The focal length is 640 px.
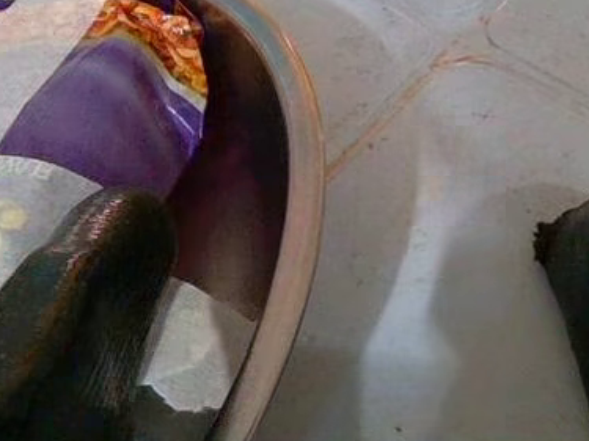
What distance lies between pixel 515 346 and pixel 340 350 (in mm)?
26

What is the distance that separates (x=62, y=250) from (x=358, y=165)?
61mm

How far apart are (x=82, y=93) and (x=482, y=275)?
0.083 m

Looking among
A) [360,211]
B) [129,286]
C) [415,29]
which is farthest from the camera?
[415,29]

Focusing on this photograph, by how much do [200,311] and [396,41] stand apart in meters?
0.081

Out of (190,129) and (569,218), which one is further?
(190,129)

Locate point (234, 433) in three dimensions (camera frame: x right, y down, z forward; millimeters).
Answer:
(-8, 28, 85)

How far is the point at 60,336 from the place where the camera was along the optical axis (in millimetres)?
66

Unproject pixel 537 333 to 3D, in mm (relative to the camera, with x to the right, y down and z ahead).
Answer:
(36, 17, 94)

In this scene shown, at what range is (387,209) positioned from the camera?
0.376ft

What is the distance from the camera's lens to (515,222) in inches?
4.21

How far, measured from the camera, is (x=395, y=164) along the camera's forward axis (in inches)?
4.76

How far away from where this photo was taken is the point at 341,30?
149 millimetres

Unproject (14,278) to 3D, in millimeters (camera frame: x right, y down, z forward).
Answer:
(-32, 7, 75)

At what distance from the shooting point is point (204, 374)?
88 millimetres

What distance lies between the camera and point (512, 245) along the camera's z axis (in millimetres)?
104

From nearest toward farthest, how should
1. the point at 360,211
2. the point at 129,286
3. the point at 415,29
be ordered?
the point at 129,286 < the point at 360,211 < the point at 415,29

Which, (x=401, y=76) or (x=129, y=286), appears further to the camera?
(x=401, y=76)

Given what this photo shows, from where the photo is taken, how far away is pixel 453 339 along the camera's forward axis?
97 mm

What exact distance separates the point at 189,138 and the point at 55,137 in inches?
1.07

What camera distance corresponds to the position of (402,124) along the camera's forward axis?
127mm

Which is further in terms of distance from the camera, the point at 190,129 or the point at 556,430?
the point at 190,129

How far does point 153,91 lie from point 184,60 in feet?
0.038
